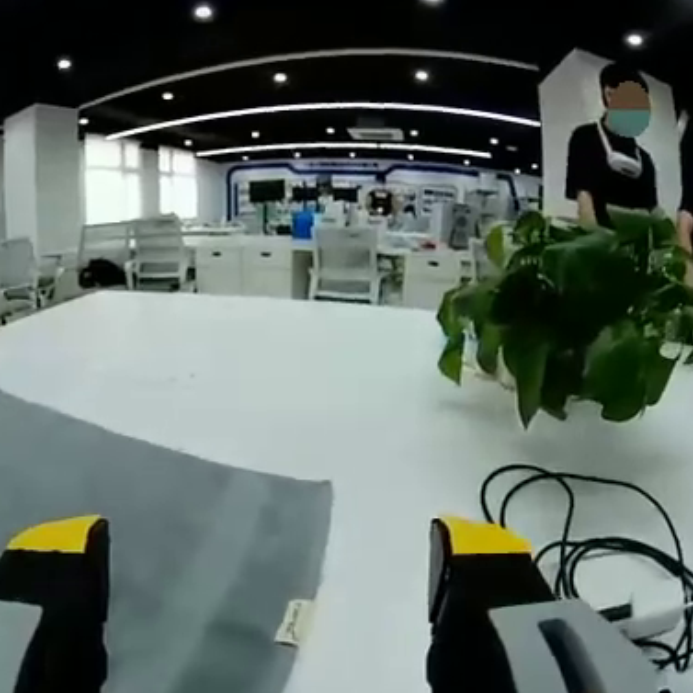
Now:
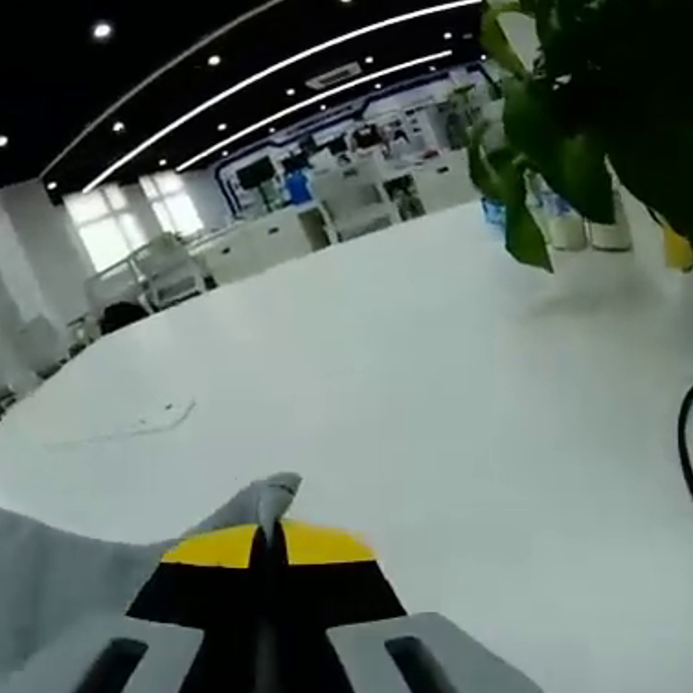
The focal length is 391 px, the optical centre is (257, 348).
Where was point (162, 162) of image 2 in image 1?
[187, 142]
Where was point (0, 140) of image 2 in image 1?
[64, 63]
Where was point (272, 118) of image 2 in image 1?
[303, 145]
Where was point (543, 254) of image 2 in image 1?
[457, 375]
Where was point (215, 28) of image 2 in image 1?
[296, 51]
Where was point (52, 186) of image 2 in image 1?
[83, 122]
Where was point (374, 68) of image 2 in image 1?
[414, 141]
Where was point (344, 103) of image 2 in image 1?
[373, 159]
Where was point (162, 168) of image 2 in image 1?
[185, 147]
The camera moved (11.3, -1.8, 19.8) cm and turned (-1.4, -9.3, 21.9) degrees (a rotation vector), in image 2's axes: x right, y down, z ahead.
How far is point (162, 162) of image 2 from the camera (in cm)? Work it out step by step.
Same point in image 1: (187, 142)
Lens distortion: too large to triangulate
Estimated depth ≈ 545.7 cm
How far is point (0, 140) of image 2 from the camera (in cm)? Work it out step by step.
Same point in image 1: (64, 63)
Lens distortion: too large to triangulate
Estimated depth ≈ 296.4 cm
